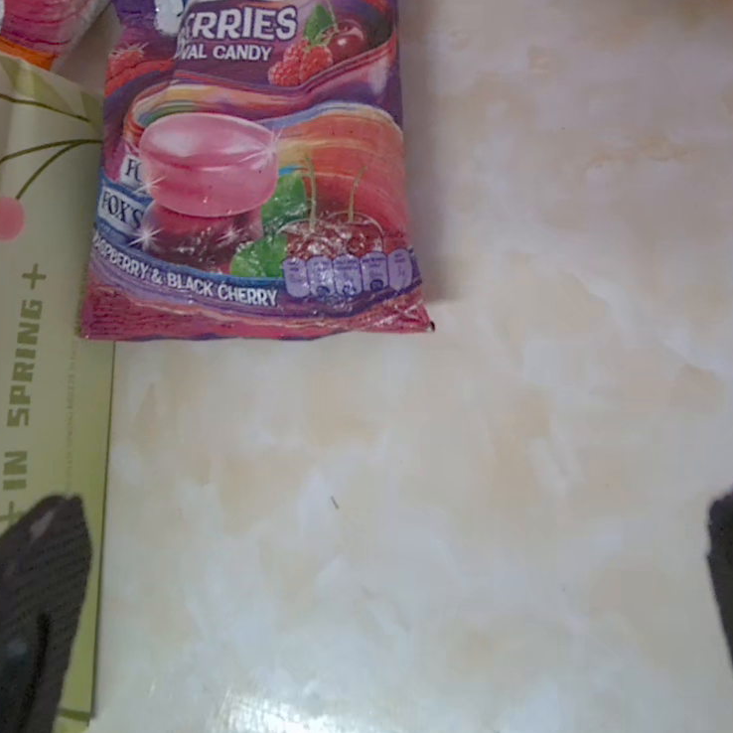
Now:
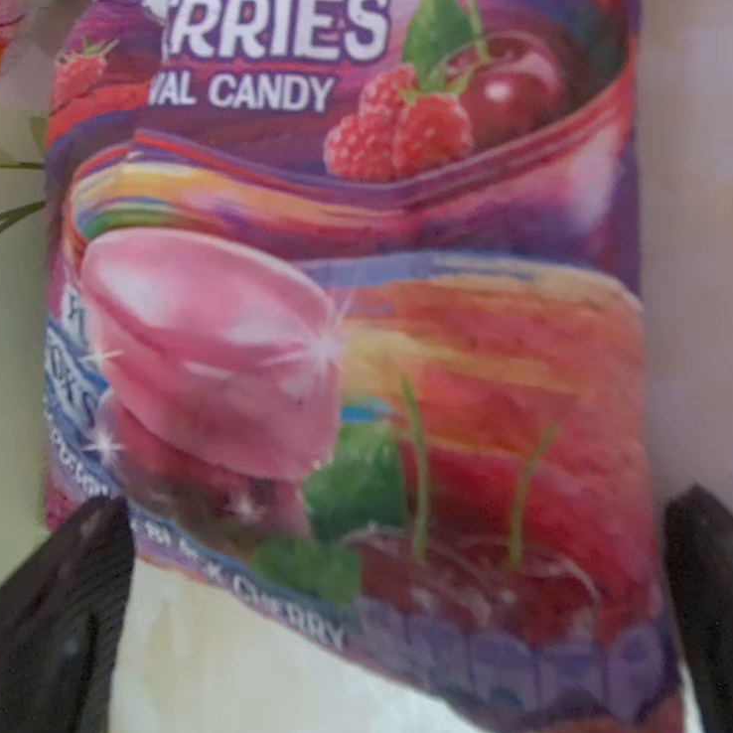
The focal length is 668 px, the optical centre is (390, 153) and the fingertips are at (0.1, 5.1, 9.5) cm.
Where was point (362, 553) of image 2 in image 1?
[286, 236]
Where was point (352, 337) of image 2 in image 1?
[282, 144]
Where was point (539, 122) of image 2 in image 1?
[358, 52]
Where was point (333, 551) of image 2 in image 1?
[273, 239]
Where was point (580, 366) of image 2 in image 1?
[375, 142]
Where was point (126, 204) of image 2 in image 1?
[170, 103]
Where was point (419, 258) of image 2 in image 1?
[310, 110]
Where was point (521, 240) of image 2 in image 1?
[351, 96]
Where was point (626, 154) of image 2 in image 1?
[393, 68]
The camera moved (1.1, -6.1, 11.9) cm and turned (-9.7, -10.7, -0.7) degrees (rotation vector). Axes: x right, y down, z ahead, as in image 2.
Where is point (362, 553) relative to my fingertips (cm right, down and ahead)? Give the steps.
Same point in image 1: (286, 236)
Lens distortion: small
Without the rotation = (286, 236) rotated by (9.7, 10.7, 0.7) degrees = (412, 121)
Parallax in y = 121 - 553 = -432 px
Pixels from centre = 121 - 153 = -32 px
Depth = (focal length * move down - pixels from centre * move ahead) / parallax = (668 * (-6.1) - (-32) * 11.9) / (-432) = (-4074.8 - (-380.8)) / (-432) = -3694 / (-432) = 8.6 cm
Right of the camera ≈ -0.4 cm
Down from the camera ≈ 4.8 cm
From the fingertips = (right, down, depth) - fingertips = (-0.4, 4.8, 8.6) - (0.1, 5.1, 9.5) = (-0.5, -0.3, -0.9) cm
Is that point where the fingertips would close? yes
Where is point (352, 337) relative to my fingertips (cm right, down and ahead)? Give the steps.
Same point in image 1: (282, 144)
Lens distortion: small
Without the rotation = (282, 144) rotated by (9.7, 10.7, 0.7) degrees = (408, 29)
Parallax in y = 29 - 337 = -308 px
Pixels from centre = 29 - 153 = -124 px
Depth = (focal length * move down - pixels from centre * move ahead) / parallax = (668 * (-6.1) - (-124) * 11.9) / (-308) = (-4074.8 - (-1475.6)) / (-308) = -2599.2 / (-308) = 8.4 cm
Right of the camera = (x - centre x) * depth / focal length = (352 - 390) * 8.4 / 668 = -0.5 cm
Down from the camera = (y - centre y) * depth / focal length = (337 - 153) * 8.4 / 668 = 2.3 cm
From the fingertips = (right, down, depth) - fingertips = (-0.5, 2.3, 8.4) - (0.1, 5.1, 9.5) = (-0.6, -2.8, -1.1) cm
Is that point where the fingertips would close? no
